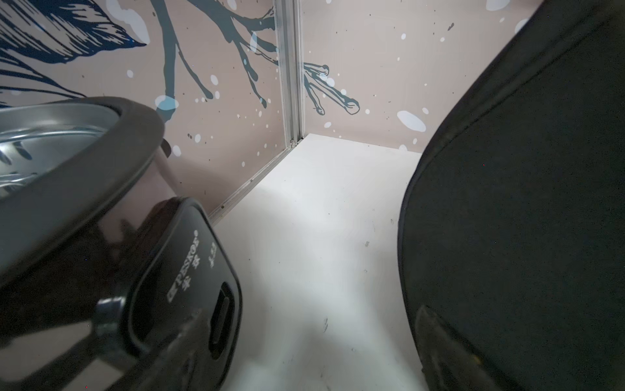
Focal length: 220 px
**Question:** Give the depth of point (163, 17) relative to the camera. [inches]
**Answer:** 10.3 inches.

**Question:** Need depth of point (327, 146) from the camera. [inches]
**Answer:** 19.2 inches.

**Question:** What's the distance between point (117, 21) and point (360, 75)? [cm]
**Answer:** 39.2 centimeters.

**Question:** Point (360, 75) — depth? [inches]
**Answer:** 18.3 inches.

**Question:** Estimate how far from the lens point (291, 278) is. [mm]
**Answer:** 244 millimeters.

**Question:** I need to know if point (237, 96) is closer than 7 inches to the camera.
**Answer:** No.

